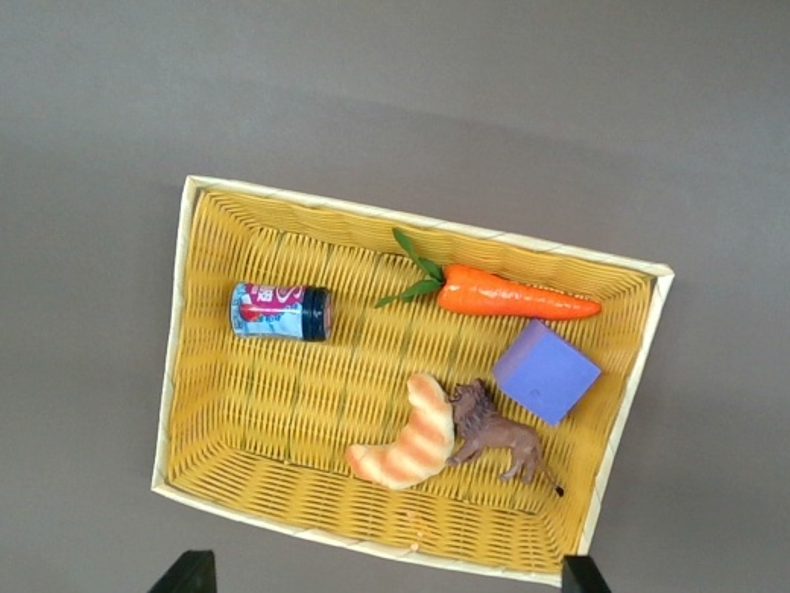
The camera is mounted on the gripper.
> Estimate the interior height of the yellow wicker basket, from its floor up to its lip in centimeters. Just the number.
6.2
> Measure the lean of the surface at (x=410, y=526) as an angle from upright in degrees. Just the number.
27
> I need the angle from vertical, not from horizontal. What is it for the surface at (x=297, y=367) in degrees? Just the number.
87
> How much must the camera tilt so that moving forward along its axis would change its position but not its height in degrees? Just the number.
81
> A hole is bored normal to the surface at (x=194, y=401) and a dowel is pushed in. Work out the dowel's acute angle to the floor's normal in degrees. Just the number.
69
